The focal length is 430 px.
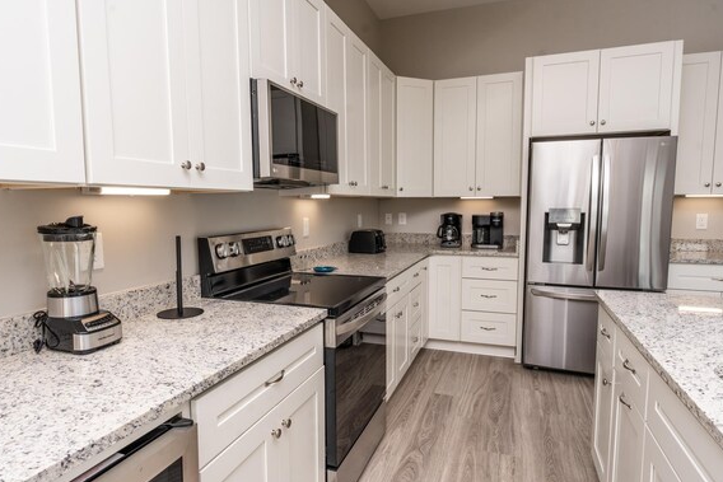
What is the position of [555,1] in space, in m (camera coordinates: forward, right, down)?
(3.73, 1.64, -2.02)

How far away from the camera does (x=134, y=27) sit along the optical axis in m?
1.11

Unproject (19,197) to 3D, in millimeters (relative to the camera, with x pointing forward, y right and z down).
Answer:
(1165, -943, -119)

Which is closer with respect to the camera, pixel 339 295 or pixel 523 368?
pixel 339 295

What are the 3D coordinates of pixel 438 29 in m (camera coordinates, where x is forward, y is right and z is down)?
(4.07, 0.71, -1.96)

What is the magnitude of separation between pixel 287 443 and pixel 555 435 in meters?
1.67

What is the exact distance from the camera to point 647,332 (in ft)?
4.47

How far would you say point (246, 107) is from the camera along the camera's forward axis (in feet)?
5.15

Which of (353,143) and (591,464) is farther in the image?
(353,143)

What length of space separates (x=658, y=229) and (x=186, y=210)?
2.90 metres

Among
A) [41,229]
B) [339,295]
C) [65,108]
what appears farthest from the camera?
[339,295]

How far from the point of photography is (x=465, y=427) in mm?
2434

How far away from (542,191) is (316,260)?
5.49 ft

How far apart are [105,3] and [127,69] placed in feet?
0.49

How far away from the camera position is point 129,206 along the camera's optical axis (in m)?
1.51

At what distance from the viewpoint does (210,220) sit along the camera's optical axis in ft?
6.26

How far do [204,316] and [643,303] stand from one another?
1.71 m

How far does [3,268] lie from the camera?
3.70 feet

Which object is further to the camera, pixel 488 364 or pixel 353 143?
pixel 488 364

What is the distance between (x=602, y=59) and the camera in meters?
3.08

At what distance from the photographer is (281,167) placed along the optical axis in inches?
66.6

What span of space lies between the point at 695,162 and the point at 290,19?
3.09 metres

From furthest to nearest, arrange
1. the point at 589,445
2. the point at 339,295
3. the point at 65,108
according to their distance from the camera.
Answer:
1. the point at 589,445
2. the point at 339,295
3. the point at 65,108
